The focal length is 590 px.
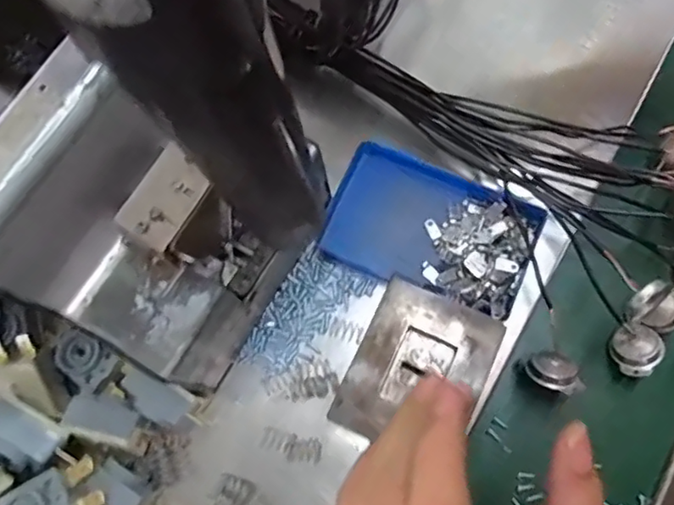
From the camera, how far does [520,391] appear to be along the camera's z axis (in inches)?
13.02

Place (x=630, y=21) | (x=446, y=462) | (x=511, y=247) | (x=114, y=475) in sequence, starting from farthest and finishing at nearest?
(x=630, y=21) → (x=511, y=247) → (x=114, y=475) → (x=446, y=462)

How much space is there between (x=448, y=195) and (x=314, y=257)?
0.277 feet

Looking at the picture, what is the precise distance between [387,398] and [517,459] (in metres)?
0.09

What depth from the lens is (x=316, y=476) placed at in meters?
0.30

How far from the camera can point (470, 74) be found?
0.40 meters

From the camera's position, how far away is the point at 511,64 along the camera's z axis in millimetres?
393

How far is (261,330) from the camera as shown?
32.2 centimetres

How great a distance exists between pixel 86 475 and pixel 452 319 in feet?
0.61

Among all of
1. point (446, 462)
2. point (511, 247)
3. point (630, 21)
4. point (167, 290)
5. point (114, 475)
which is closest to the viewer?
point (446, 462)

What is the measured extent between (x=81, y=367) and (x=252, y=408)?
9.0 cm

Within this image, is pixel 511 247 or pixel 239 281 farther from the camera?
pixel 511 247

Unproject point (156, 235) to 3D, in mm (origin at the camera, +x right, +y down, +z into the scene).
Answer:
(-71, -7, 237)

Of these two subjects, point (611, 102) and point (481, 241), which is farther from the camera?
point (611, 102)

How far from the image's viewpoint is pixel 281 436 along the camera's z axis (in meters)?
0.31

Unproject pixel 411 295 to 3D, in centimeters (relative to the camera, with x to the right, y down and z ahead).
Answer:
(3.8, 2.2, 29.9)

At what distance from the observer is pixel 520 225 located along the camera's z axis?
12.52 inches

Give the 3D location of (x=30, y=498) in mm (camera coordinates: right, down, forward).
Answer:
(-136, 109, 268)

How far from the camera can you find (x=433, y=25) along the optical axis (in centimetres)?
39.4

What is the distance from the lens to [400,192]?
1.107 feet

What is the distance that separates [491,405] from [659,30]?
9.67 inches
